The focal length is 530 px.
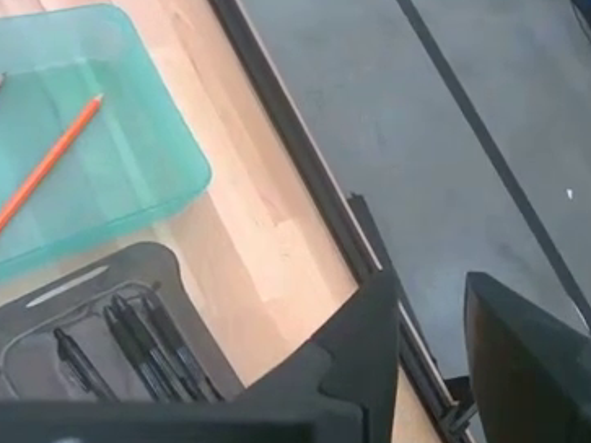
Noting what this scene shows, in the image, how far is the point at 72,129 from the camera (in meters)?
0.50

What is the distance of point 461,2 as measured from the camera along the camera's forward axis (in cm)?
219.6

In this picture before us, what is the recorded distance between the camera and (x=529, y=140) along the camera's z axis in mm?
2053

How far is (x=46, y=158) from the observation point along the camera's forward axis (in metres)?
0.48

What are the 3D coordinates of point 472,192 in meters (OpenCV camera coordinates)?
(0.642, -0.104, 1.837)

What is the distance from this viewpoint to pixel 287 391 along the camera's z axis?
6.1 cm

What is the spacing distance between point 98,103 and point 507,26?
2.22 m

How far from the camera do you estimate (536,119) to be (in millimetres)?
2111

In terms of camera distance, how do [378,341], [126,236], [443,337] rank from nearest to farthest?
[378,341] < [126,236] < [443,337]

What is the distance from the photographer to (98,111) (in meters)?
0.52

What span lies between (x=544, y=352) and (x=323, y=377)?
3.0cm

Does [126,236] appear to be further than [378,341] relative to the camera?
Yes

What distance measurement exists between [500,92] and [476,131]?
0.28 m

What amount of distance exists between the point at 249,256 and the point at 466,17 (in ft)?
6.69

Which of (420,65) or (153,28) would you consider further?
(420,65)

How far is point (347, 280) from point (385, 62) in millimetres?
1522

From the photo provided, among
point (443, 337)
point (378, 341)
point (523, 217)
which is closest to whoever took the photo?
point (378, 341)

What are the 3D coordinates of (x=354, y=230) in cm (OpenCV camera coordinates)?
(6.3, 0.9, 55.1)

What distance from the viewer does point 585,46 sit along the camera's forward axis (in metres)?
2.46

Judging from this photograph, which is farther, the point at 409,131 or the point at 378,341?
the point at 409,131

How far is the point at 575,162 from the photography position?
2.12m

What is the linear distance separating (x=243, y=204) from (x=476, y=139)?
161.5cm

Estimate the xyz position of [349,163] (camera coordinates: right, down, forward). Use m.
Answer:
(0.176, -0.186, 1.687)
